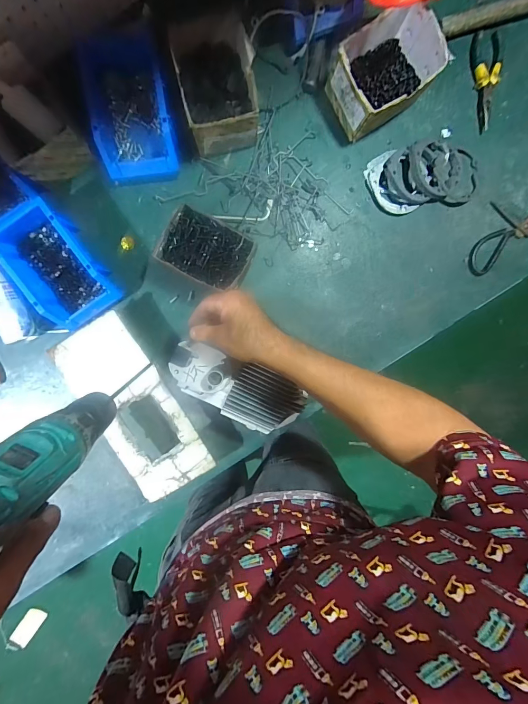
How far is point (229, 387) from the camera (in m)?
0.50
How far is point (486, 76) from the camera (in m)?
0.57
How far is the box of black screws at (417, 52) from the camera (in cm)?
54.3
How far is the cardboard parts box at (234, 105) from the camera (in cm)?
53.4
